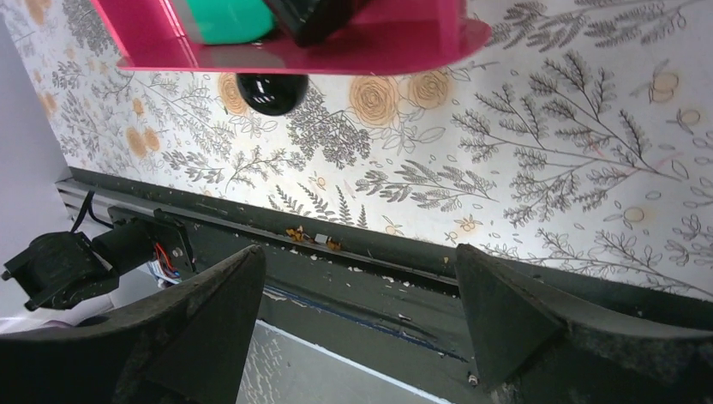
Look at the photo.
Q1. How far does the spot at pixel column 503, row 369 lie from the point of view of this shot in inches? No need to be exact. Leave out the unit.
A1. 4

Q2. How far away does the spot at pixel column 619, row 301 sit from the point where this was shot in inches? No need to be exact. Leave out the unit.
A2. 9

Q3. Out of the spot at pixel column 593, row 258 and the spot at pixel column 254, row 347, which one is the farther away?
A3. spot at pixel column 254, row 347

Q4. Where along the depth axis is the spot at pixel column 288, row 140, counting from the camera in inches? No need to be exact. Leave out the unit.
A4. 13

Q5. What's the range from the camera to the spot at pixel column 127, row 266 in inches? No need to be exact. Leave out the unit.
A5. 20

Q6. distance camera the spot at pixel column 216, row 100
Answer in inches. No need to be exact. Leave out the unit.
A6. 14

